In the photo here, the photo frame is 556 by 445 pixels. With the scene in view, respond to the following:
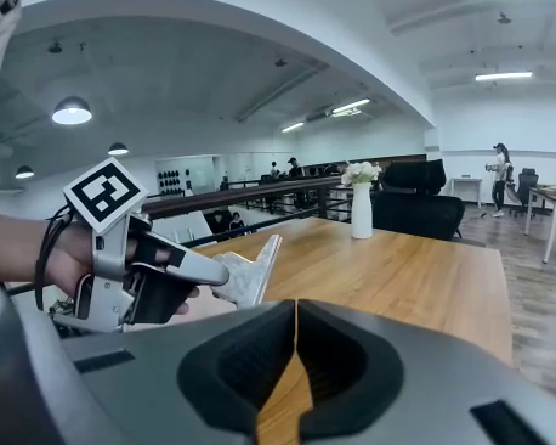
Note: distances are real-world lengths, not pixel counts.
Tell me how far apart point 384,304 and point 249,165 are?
5977mm

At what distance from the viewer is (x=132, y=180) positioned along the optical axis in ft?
0.534

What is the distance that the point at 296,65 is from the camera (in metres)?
3.068

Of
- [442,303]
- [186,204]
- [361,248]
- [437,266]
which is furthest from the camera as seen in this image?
[186,204]

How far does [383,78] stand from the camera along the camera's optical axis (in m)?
1.705

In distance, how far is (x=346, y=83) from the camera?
3612 mm

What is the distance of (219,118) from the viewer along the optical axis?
5.244m

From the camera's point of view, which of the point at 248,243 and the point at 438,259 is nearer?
the point at 438,259

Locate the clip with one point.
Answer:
(250, 269)

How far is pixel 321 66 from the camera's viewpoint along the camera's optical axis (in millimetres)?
2921

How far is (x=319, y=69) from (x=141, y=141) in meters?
4.929

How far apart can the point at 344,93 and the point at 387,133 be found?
1.732 metres

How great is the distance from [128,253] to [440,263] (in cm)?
70.6

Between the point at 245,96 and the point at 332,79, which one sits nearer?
the point at 332,79

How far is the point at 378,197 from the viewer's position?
1062mm

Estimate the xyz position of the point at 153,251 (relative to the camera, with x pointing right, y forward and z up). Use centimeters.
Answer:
(-12.3, 16.5, -2.9)

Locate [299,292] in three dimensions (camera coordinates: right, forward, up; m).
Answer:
(0.051, 0.444, -0.175)

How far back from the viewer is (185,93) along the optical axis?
12.248ft
